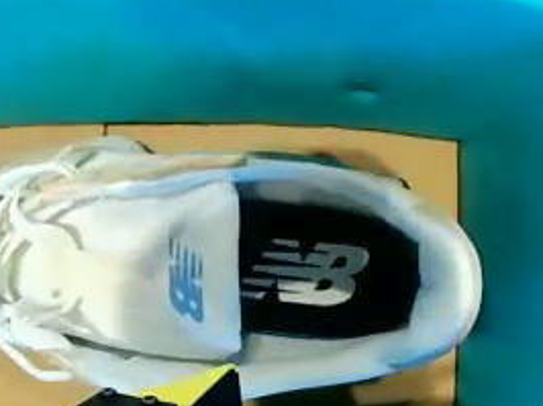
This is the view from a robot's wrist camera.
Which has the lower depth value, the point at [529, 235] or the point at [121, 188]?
the point at [121, 188]
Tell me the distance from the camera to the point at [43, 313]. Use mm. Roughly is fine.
152 mm
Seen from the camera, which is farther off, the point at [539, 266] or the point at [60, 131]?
the point at [60, 131]
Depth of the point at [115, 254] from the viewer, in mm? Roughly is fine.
149 mm
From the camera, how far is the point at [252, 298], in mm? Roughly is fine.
190 mm
